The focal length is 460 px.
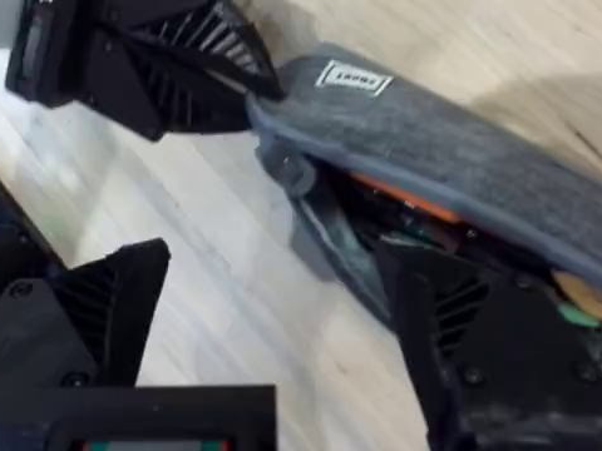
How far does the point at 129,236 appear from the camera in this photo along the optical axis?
0.40 meters

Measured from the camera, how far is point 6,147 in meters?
0.44

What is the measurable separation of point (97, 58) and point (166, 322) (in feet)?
0.81

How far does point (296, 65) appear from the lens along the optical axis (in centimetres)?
26.2

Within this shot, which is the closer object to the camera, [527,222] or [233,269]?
[527,222]

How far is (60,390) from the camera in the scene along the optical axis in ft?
0.32

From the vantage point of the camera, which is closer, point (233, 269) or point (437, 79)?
point (437, 79)

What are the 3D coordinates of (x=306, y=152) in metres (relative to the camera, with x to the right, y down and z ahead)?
(0.002, -0.035, 0.217)

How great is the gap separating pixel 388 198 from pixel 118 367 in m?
0.17

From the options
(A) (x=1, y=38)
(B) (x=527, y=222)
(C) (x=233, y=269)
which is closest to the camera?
(B) (x=527, y=222)

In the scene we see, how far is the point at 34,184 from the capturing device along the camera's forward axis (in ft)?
1.42

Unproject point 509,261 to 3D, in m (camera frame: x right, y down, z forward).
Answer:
(0.106, 0.018, 0.243)

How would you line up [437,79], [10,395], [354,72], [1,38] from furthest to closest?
[437,79] > [354,72] > [1,38] > [10,395]

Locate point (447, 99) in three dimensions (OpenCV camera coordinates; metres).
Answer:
(0.085, -0.074, 0.274)

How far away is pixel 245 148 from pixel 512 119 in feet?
0.57

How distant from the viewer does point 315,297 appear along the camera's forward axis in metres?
0.34

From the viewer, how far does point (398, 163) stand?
196mm

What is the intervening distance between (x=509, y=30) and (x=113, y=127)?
0.30 metres

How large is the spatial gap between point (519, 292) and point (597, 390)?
3.4cm

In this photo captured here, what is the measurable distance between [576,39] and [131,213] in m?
0.33

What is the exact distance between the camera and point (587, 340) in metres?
0.24

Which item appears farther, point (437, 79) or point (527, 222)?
point (437, 79)

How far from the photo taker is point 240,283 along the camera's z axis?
1.181 feet
